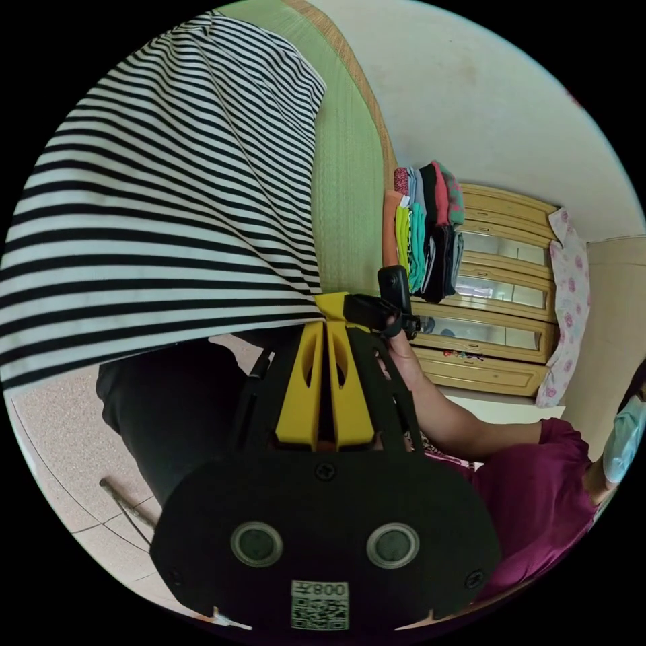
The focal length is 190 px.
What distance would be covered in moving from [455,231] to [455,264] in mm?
315

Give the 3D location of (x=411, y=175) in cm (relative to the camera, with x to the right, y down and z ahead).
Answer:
(71.5, -126.3, 117.0)

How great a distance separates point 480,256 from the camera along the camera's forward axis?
1670 mm

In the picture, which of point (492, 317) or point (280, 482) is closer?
point (280, 482)

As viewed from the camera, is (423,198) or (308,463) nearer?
(308,463)

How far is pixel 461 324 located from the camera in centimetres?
198.8

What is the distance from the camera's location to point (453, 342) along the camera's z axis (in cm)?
200.6

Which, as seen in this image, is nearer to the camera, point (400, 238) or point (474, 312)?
point (400, 238)

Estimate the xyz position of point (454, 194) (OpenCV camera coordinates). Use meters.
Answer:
(1.105, -1.140, 1.147)

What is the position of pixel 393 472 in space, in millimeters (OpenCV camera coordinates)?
(21, 44, 46)

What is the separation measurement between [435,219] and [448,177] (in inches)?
18.02

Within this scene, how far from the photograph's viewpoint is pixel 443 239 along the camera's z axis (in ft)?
4.23

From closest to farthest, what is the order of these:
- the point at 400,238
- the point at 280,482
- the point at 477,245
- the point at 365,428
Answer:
the point at 280,482
the point at 365,428
the point at 400,238
the point at 477,245

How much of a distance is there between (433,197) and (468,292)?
48.69 inches

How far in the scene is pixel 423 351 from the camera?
7.221 ft

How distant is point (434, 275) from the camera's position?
1395 mm

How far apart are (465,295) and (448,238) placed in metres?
0.99

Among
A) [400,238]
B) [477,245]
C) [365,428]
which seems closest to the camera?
[365,428]

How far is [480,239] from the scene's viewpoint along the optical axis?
1.62m

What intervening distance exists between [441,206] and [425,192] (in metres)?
0.18

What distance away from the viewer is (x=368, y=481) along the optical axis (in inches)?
1.74

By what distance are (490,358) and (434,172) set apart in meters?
2.16

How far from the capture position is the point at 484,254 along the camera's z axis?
1643 mm
